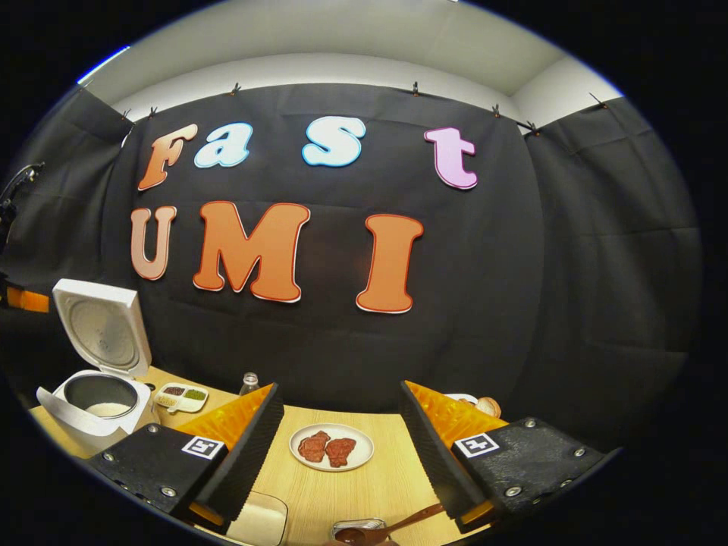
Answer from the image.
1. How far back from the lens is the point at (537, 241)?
0.698 meters.
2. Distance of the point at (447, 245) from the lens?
0.679 meters.
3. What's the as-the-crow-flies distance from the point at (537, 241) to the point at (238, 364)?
1.115 meters.
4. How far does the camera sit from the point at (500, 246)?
0.689 meters.
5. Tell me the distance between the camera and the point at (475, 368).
0.693 meters.
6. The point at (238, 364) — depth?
0.650 meters.
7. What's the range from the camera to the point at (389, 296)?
0.673 meters.
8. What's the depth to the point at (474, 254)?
0.684 meters.
